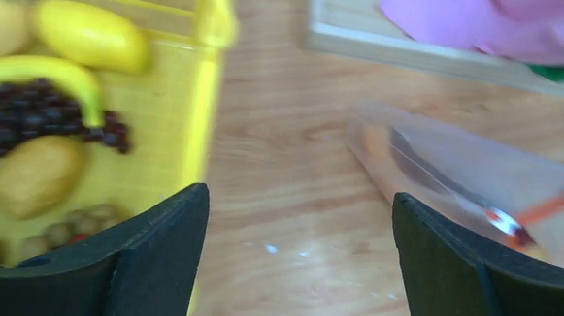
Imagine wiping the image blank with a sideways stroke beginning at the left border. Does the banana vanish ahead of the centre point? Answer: yes
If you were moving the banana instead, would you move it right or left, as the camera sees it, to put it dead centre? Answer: right
